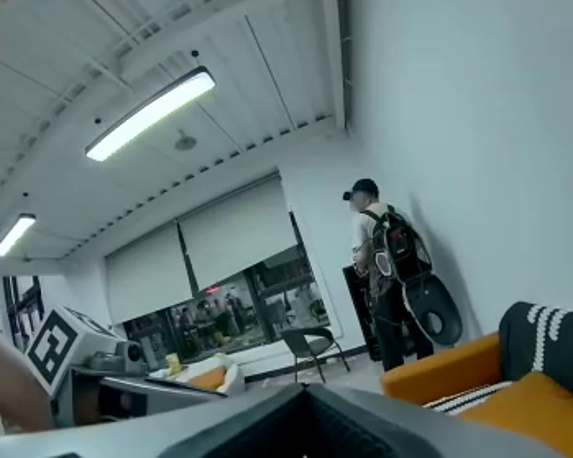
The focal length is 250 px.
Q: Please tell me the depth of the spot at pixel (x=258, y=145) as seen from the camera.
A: It's about 3322 millimeters away.
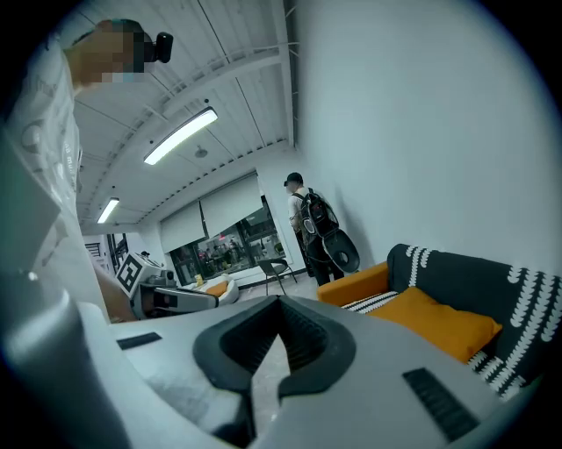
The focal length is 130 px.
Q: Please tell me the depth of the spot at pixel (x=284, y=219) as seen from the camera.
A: It's about 2772 millimeters away.
